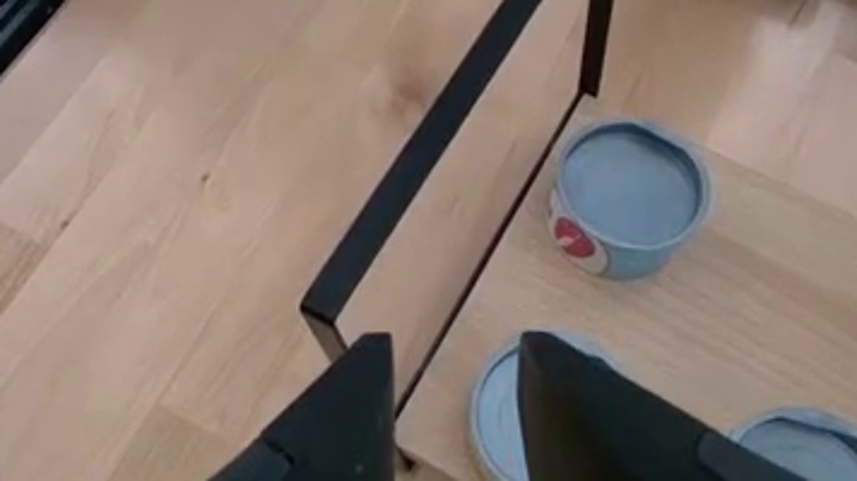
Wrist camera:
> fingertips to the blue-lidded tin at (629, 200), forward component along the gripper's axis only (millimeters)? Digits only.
221
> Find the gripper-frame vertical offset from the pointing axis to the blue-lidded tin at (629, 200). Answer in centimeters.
4.3 down
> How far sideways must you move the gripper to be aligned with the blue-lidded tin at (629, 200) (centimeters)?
9.1 right
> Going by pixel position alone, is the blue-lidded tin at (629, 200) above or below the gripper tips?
above
